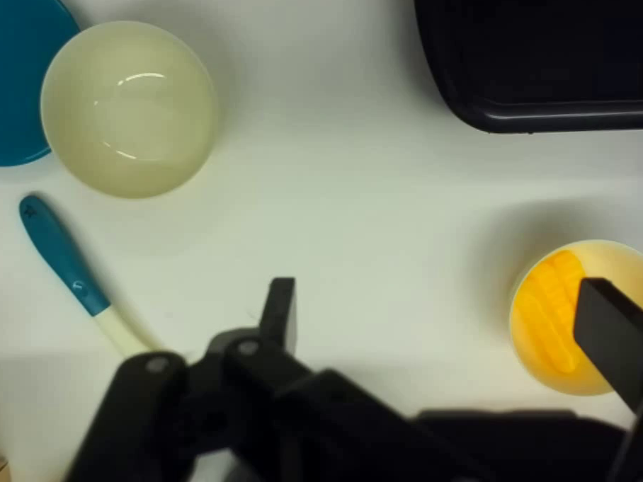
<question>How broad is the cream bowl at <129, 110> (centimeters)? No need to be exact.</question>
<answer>8</answer>
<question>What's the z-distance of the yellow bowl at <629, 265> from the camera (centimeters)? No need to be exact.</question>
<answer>26</answer>
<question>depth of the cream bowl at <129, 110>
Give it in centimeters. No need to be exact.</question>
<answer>27</answer>
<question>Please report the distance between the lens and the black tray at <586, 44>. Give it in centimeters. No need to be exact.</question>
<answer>27</answer>
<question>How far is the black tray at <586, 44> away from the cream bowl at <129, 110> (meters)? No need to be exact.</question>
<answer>0.24</answer>
